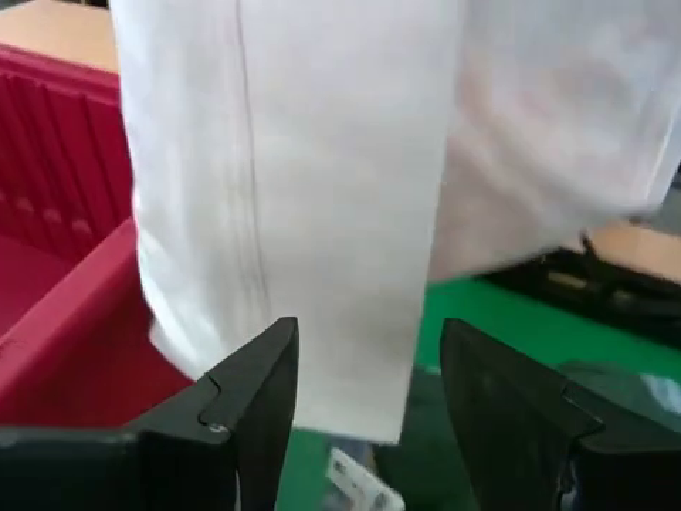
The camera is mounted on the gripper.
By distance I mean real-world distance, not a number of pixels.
Between the spot at [237, 383] and the spot at [468, 446], the distance is 5 cm.
Along the camera's viewing axis, the spot at [447, 378] is 10 cm out.
The spot at [477, 294] lies at roughly 46 cm from the camera.
The straight-line distance between the spot at [612, 382] and the spot at [126, 389] is 28 cm.
The distance between the lens and the spot at [126, 389] is 23 cm.
The scene depth at the spot at [237, 383] is 7 cm.
The scene depth at the spot at [612, 382] is 29 cm.
The picture puts the spot at [251, 456] at a depth of 7 cm.
